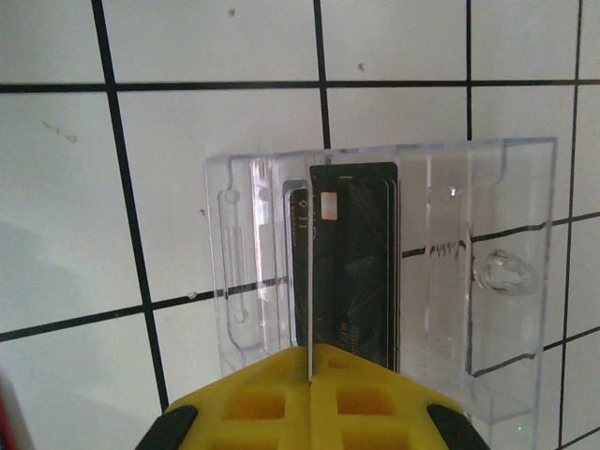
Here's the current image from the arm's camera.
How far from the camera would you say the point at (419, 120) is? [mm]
216 mm
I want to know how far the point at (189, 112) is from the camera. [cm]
16.9 cm
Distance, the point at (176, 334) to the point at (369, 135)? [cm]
14.5 cm
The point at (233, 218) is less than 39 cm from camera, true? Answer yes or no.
yes
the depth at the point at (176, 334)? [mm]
181 mm
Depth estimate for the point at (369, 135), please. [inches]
8.1 in
